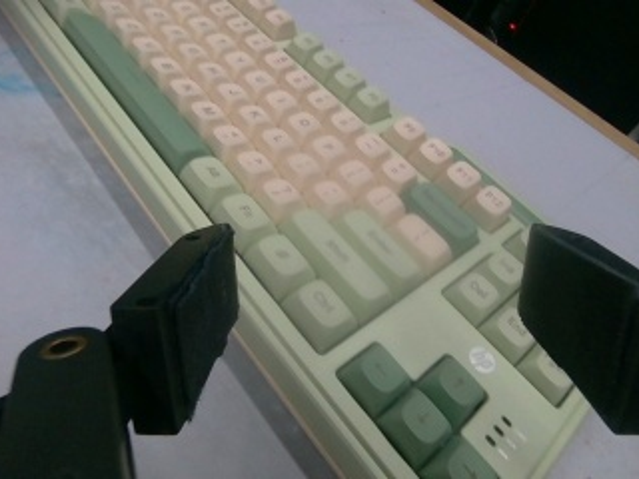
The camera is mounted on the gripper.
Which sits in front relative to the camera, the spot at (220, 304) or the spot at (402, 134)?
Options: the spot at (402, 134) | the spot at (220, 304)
the spot at (220, 304)
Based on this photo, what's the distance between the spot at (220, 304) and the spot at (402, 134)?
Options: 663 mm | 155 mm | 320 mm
155 mm
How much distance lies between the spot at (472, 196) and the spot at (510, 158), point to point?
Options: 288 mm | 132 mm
132 mm
